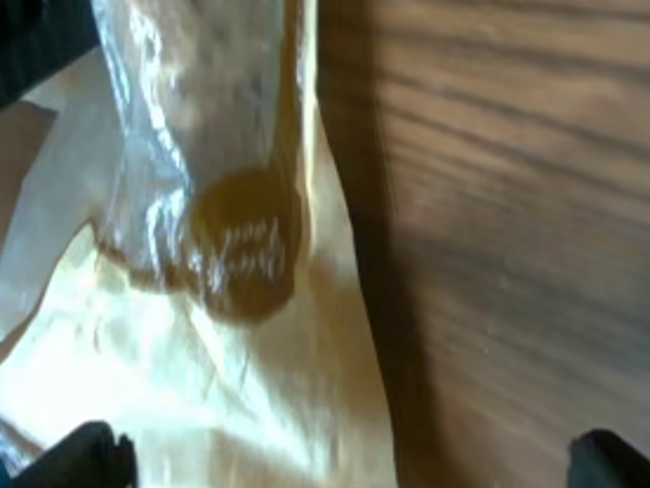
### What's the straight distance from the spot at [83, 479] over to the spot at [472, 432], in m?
0.081

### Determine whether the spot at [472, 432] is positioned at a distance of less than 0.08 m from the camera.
no

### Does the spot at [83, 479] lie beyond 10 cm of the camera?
no

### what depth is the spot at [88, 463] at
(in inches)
3.3

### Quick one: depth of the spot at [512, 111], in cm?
10.4

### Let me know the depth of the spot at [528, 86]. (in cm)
9.9

